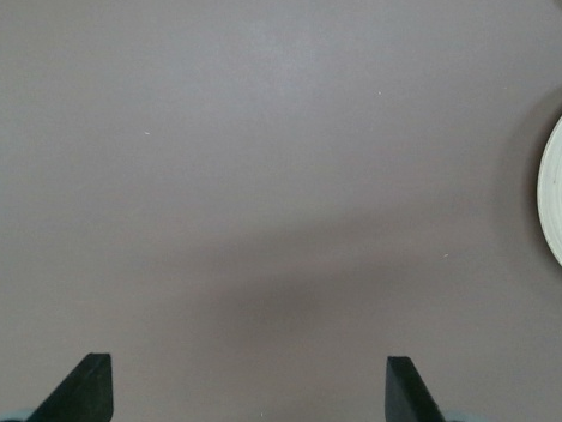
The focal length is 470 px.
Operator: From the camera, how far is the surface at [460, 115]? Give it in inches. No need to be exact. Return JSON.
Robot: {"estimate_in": 21}
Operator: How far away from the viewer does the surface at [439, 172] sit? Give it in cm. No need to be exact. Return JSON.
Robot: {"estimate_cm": 55}
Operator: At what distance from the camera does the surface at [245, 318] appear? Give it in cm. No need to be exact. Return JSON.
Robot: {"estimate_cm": 59}
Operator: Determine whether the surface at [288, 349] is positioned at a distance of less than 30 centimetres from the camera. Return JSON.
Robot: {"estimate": false}
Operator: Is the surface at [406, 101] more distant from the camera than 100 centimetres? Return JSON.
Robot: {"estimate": false}
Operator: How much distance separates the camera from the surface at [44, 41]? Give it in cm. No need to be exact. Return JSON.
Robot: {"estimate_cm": 54}
